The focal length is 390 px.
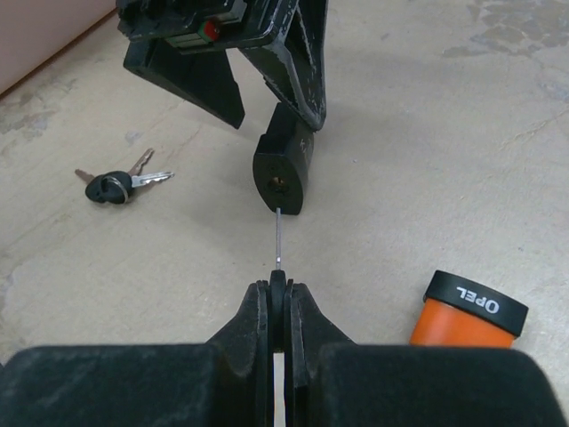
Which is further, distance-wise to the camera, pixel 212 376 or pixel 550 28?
pixel 550 28

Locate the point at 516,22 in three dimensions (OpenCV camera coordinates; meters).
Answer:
(0.190, -0.155, 0.313)

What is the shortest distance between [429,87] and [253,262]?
18.9 cm

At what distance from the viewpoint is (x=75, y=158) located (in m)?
0.329

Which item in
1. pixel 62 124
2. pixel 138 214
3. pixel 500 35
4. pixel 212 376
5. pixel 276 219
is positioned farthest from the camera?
pixel 62 124

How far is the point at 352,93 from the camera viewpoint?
30.6 cm

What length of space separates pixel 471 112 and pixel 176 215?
223 mm

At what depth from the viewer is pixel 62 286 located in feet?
0.870

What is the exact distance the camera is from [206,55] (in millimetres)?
237

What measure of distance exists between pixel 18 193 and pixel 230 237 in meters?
0.200

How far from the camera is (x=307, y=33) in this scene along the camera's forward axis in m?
0.198

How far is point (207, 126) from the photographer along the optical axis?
0.318 m

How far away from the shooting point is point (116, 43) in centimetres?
41.0

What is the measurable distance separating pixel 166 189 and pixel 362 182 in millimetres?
144

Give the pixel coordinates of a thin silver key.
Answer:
[279, 239]

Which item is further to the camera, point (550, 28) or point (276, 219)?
point (550, 28)

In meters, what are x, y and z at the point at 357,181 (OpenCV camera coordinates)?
(0.050, -0.021, 0.262)

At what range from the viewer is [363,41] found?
33.6cm
